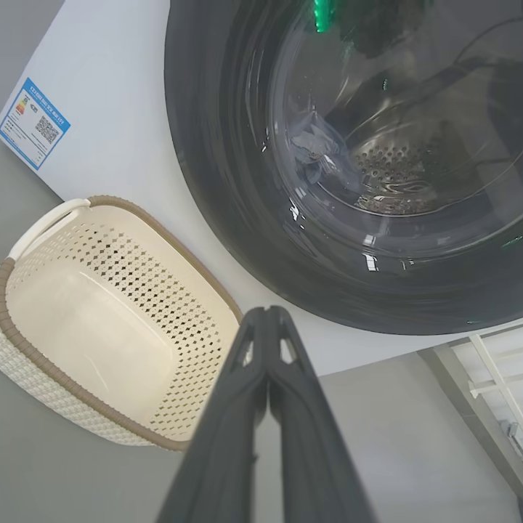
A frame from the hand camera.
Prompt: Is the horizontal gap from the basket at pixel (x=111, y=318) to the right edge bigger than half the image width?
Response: yes

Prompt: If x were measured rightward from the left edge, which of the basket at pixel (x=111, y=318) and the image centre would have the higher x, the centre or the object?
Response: the centre

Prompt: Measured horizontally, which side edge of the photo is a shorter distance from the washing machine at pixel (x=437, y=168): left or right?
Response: right

